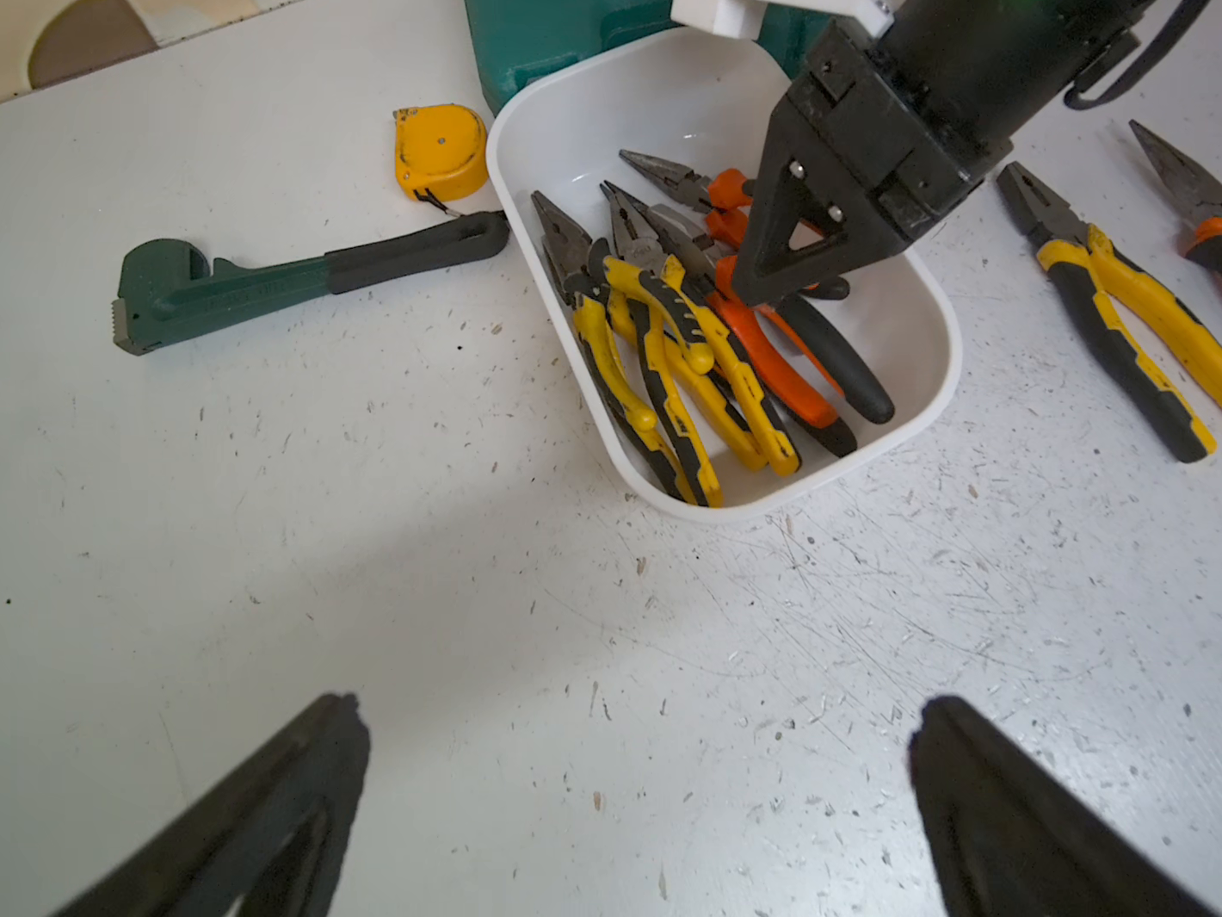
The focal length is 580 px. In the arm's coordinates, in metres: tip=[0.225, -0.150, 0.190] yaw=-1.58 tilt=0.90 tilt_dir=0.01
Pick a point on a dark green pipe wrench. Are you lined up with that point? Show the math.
Dark green pipe wrench: pixel (175, 301)
Going straight down, the gripper lands at: (652, 693)
Error right in the image ≈ -0.271 m
Error up in the image ≈ 0.191 m
Image right, in the arm's axes = (cos(yaw), sin(yaw)) = (cos(-1.58), sin(-1.58)) = (-0.009, -1.000)
Image up, in the arm's axes = (-sin(yaw), cos(yaw)) = (1.000, -0.009)
Move = error right · image right + error up · image up = -0.271 · (-0.009, -1.000) + 0.191 · (1.000, -0.009) = (0.193, 0.269) m
Goal = tip + move = (0.225, -0.150) + (0.193, 0.269) = (0.418, 0.119) m
Distance to move = √(0.193² + 0.269²) = 0.331 m
Lined up (within 0.02 m)? 0.331 ≥ 0.02, so no
